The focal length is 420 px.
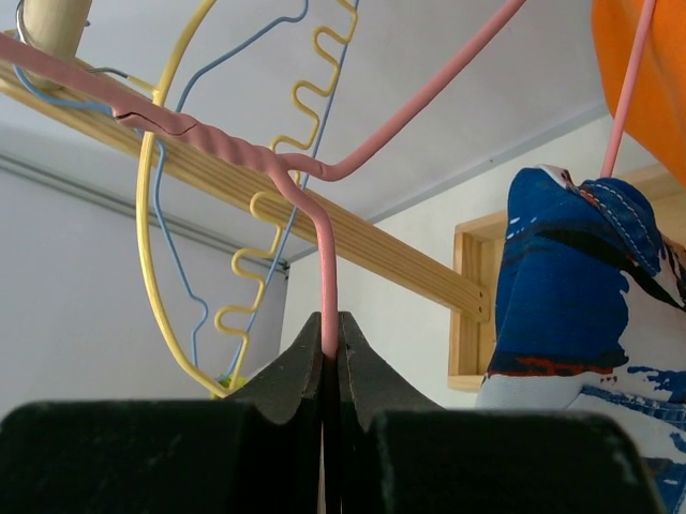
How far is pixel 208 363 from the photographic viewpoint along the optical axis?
0.95 m

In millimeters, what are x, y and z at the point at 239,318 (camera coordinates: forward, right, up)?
(1025, -252, -141)

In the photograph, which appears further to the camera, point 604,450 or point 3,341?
point 3,341

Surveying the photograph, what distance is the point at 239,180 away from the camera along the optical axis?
365 mm

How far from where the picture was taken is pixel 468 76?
55.7cm

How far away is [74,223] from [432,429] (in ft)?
3.21

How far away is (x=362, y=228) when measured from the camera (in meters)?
0.45

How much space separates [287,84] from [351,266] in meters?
0.40

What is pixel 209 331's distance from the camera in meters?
0.97

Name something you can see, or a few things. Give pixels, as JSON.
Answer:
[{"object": "pink hanger", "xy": [325, 268]}, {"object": "trousers", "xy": [568, 278]}]

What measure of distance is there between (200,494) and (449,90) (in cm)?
62.5

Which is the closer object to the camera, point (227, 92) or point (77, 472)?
point (77, 472)

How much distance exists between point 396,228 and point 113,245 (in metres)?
0.59

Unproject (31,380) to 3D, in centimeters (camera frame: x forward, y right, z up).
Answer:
(73.0, -54.7, -21.1)

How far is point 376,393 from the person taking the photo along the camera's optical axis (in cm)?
7.7

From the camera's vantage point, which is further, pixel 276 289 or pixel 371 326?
pixel 276 289

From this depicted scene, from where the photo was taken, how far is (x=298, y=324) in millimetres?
954

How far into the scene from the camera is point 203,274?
990 millimetres
